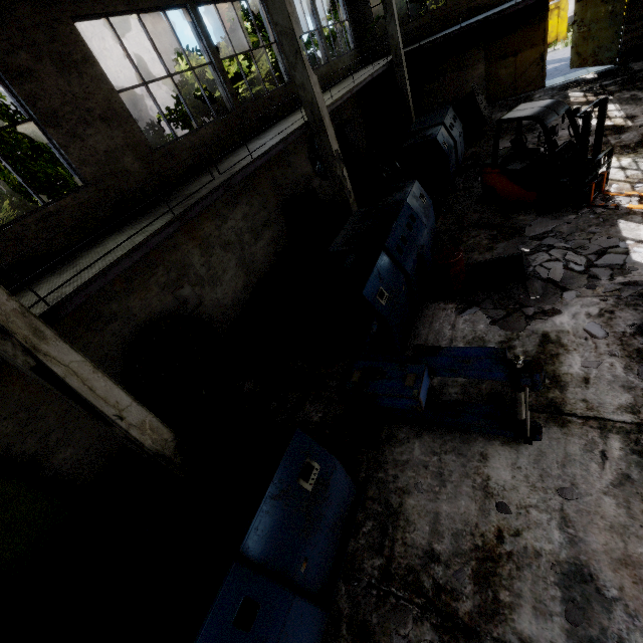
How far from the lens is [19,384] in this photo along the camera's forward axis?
231 inches

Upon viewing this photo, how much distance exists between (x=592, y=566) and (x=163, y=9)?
13.7 meters

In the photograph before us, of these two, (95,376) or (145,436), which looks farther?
(145,436)

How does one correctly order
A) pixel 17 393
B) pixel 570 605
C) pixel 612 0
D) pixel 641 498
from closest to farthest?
pixel 570 605 → pixel 641 498 → pixel 17 393 → pixel 612 0

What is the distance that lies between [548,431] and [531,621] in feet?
7.60

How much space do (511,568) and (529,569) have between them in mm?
187

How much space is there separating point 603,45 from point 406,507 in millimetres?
23094

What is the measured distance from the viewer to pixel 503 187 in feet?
30.8

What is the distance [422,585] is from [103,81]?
10.9 meters

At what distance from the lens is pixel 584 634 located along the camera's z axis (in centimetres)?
324

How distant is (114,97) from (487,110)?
1480cm

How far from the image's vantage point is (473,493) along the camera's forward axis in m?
4.48

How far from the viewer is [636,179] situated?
27.5 ft

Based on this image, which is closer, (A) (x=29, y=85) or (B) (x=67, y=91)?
(A) (x=29, y=85)

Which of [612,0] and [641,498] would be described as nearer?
[641,498]

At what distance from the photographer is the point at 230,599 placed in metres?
3.08

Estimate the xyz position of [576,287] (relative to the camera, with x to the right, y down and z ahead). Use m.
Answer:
(5.13, -0.68, 6.48)

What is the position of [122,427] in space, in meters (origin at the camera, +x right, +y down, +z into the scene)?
(-2.80, 1.49, 4.52)

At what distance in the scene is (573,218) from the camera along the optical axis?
812 cm

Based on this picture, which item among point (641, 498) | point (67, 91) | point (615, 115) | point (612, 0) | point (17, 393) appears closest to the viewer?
point (641, 498)

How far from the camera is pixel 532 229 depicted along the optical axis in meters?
8.38

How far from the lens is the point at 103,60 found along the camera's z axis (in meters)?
77.6

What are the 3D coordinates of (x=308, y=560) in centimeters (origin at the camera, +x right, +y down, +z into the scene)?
(-15, 287, 387)
